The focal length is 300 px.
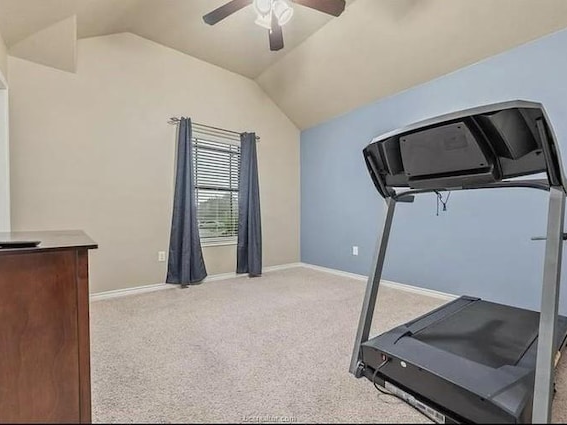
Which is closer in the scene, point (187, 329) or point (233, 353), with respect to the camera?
point (233, 353)

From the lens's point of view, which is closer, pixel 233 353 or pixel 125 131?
pixel 233 353

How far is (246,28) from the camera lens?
313 centimetres

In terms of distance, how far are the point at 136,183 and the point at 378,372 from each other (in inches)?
115

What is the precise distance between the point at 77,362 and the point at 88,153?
8.77ft

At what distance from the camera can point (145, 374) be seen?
1.53 meters

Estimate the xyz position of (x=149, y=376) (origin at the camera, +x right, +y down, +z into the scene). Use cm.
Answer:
(-70, 85, 150)

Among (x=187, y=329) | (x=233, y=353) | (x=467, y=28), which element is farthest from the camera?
(x=467, y=28)

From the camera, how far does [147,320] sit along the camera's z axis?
2369 mm

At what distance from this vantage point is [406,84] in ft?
11.1

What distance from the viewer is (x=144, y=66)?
3261mm

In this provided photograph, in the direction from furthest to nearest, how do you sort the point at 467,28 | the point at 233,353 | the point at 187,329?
the point at 467,28
the point at 187,329
the point at 233,353

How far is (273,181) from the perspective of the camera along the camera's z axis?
4.50m

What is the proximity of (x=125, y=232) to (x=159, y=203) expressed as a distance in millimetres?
485

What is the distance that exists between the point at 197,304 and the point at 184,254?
30.1 inches

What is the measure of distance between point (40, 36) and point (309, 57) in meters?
2.70

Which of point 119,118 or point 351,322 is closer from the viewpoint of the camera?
point 351,322

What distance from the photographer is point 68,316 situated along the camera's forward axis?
90 cm

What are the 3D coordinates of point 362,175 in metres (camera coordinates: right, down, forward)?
(1.01, -0.48, 3.87)

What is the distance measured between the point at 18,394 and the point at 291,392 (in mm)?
1065

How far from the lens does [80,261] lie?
3.35 feet

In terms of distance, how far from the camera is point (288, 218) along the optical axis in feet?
15.4

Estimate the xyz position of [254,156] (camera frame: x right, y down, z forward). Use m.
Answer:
(-0.41, -0.78, 4.08)
